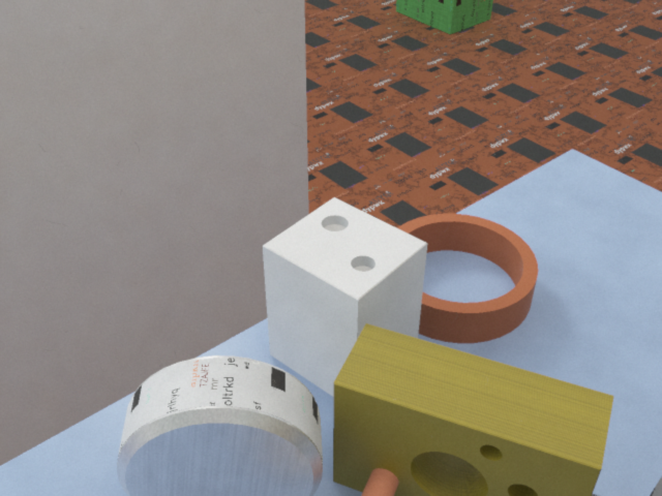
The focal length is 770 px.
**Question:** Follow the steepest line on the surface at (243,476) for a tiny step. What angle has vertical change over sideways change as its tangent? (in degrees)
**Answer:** 90

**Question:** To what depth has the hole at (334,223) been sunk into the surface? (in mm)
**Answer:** 6

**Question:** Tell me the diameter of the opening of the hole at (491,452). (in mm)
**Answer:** 9

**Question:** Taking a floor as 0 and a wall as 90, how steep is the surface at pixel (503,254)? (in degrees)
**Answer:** 90

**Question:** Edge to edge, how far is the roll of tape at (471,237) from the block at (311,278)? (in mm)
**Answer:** 12

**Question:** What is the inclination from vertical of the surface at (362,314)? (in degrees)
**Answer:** 0

